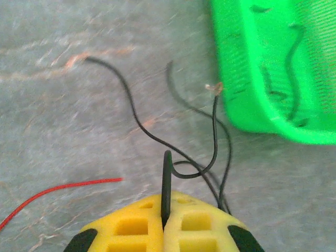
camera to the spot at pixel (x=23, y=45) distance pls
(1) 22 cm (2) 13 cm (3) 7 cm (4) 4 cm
1

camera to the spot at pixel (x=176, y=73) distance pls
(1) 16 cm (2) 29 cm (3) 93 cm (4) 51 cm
2

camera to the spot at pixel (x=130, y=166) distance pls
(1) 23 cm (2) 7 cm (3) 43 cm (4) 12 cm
1

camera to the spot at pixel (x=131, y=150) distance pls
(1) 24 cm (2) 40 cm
1

